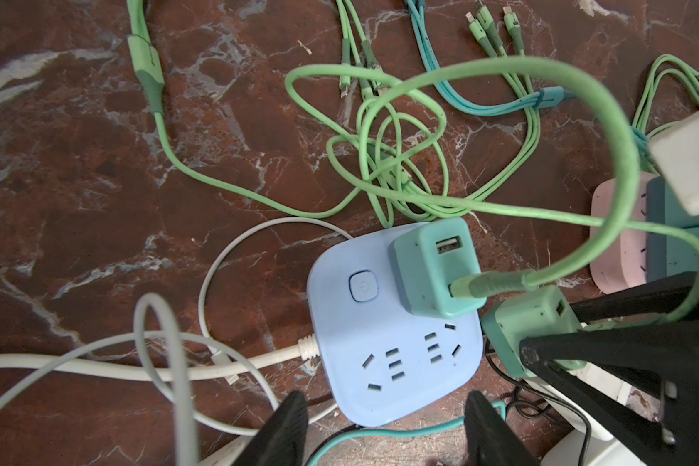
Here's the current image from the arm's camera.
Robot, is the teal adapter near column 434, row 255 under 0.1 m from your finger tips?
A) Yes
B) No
A

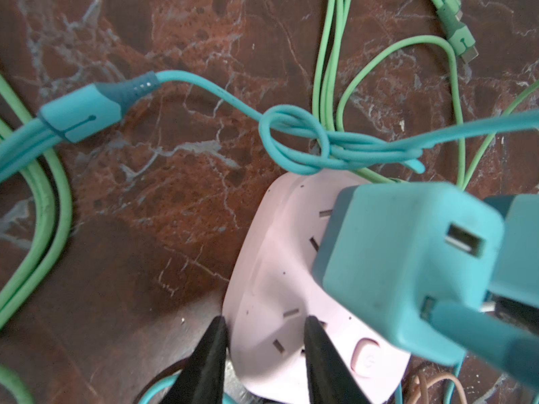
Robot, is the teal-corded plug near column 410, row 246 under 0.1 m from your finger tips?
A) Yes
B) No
A

